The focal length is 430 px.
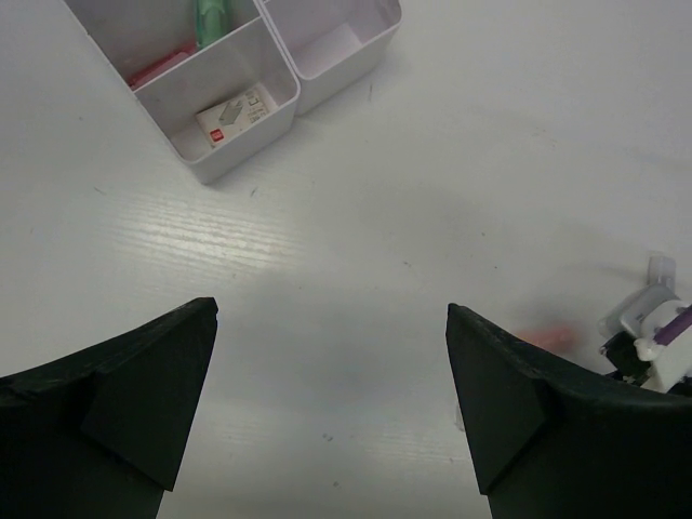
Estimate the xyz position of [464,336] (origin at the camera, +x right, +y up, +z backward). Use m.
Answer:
(0.036, -0.022, -0.128)

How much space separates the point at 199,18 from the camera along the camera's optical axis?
28.4 cm

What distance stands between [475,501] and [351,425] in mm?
136

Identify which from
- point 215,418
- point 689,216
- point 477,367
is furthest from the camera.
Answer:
point 689,216

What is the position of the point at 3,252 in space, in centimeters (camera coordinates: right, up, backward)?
(-25.3, 0.8, -31.1)

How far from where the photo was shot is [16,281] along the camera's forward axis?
0.312 metres

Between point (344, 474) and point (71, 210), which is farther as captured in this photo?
point (344, 474)

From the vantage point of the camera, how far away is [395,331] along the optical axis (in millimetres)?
366

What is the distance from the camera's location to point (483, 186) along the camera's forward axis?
38.5 cm

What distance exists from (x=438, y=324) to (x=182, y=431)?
0.285 m

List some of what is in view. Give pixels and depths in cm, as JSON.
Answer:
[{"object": "white trays", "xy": [283, 76], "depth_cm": 30.0}, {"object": "labelled white block", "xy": [236, 114], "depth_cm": 32.6}, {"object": "green marker", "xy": [211, 16], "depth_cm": 28.3}]

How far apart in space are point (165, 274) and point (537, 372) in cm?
30.5

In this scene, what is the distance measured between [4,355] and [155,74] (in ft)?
0.776

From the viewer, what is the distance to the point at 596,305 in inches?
15.91

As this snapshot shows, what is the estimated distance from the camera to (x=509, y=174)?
390 millimetres

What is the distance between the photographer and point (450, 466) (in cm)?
37.3

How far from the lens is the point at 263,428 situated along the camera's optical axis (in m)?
0.343

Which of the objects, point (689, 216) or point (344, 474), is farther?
point (689, 216)
